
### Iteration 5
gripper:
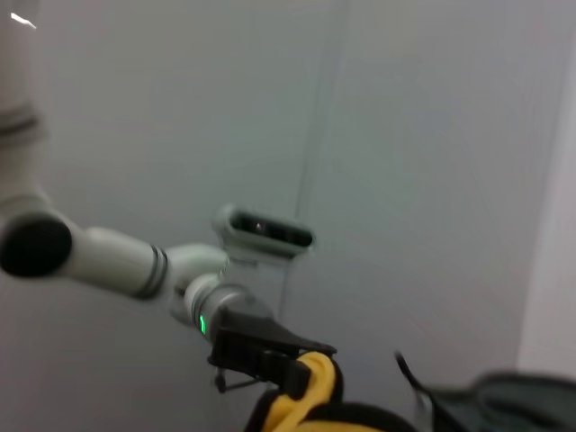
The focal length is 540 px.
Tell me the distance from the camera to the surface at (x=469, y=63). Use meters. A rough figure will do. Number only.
0.85
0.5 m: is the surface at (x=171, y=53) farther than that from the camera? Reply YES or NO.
YES
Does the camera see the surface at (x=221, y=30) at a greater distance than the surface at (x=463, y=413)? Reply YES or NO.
YES
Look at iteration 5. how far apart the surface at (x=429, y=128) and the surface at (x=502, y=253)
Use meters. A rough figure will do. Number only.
0.24

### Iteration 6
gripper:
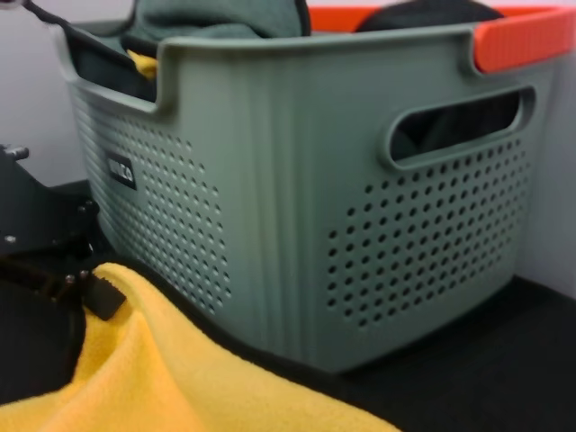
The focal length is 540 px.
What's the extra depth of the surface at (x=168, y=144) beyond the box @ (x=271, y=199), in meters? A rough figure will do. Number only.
0.04
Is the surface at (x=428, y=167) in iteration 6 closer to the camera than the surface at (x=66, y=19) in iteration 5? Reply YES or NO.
YES
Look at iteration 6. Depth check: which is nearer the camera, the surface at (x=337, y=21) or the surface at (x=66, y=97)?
surface at (x=337, y=21)
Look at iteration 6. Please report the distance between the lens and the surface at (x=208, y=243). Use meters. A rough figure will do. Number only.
0.31
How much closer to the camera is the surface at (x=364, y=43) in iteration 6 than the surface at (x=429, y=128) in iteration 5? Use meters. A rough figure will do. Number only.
0.60
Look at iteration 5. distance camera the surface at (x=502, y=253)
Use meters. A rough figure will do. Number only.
0.89
